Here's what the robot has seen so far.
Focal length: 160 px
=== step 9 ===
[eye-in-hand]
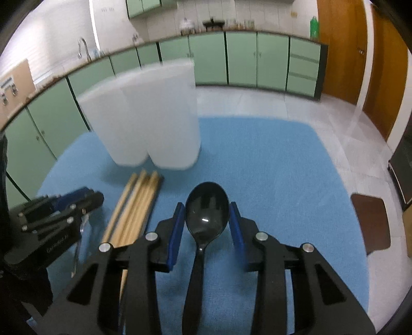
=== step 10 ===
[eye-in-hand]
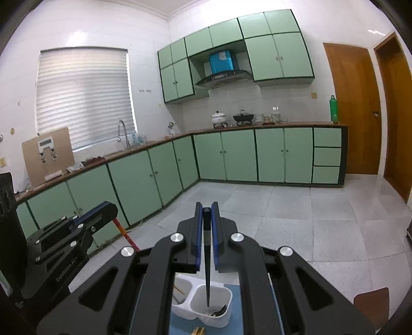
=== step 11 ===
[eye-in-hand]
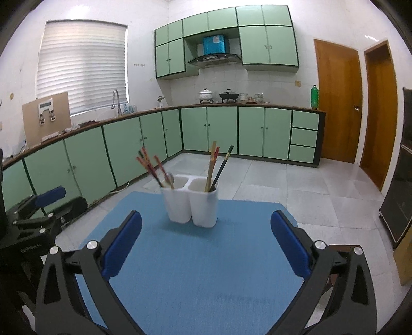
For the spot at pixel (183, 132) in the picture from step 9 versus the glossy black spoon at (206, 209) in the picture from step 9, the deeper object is the spot at pixel (183, 132) in the picture from step 9.
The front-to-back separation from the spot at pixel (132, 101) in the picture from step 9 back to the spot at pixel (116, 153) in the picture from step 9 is 6.8 cm.
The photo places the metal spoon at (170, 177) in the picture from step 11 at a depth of 43.3 cm.
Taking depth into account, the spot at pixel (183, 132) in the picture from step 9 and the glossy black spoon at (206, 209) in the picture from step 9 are 8.8 cm apart.
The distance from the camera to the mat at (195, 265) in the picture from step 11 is 30.1 cm.
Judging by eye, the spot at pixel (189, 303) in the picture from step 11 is 21.4 cm from the camera.
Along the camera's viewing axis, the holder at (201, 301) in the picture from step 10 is 23.2 cm out.
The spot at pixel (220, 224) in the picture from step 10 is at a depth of 9.4 cm.
